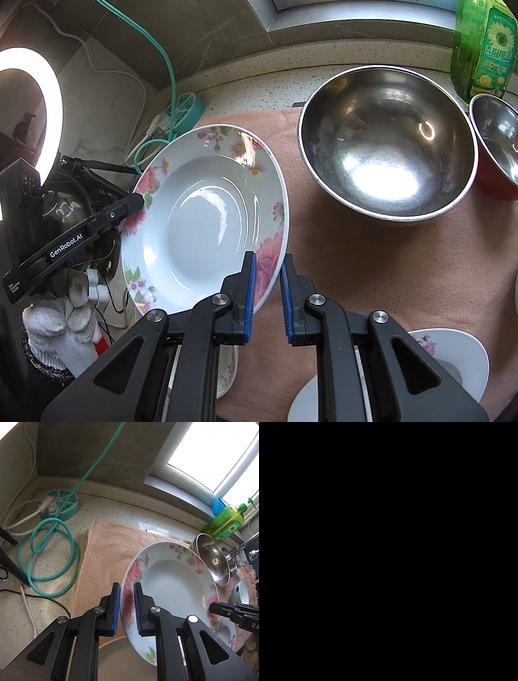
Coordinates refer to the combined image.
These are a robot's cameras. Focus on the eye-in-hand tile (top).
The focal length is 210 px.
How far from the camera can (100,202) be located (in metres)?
0.473

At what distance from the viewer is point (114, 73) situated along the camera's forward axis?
0.338 meters

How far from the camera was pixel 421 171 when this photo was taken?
133 millimetres

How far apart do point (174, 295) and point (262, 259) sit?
0.318ft

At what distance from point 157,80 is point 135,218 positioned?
442 mm

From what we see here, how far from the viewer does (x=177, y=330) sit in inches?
2.54

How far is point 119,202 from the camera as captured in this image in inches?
6.80

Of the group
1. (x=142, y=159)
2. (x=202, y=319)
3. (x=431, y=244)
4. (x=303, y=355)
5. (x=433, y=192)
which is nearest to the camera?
(x=202, y=319)

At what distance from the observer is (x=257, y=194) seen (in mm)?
145

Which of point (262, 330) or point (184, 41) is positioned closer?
point (262, 330)

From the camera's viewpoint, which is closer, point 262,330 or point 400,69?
point 400,69

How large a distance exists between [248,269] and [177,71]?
1.632 feet

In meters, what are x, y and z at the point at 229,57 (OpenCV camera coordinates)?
(-0.063, -0.307, 0.336)

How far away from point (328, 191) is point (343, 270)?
0.086 metres

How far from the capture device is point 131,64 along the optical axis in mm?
360

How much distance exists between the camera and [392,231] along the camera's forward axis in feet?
0.526

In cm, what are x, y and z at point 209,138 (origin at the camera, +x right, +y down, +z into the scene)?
(-4.2, -6.2, 17.0)
